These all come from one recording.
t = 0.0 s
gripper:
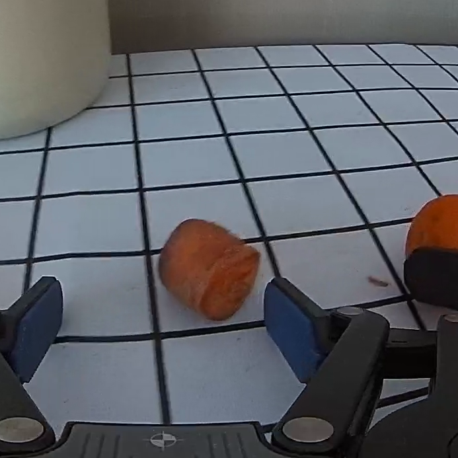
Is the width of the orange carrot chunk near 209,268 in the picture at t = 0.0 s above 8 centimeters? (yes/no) no
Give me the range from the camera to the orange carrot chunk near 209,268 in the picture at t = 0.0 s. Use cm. roughly 15.6 centimeters
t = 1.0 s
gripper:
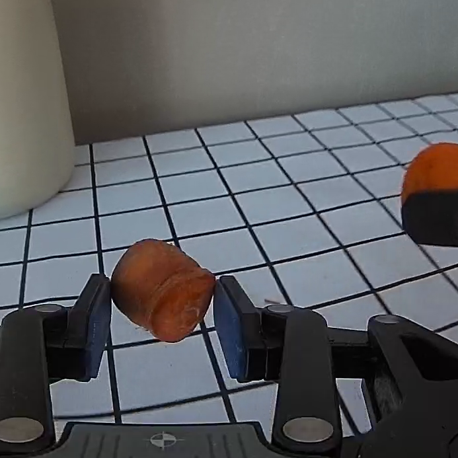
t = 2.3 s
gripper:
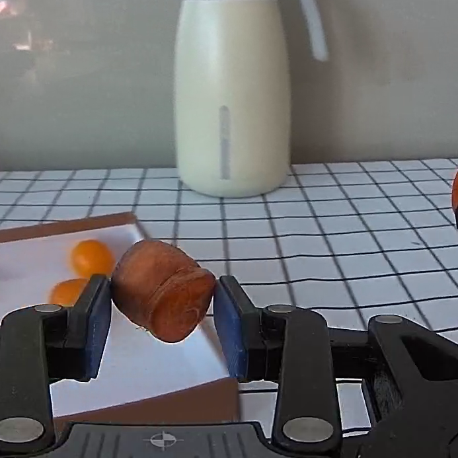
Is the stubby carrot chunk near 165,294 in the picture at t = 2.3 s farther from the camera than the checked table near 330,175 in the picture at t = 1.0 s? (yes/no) no
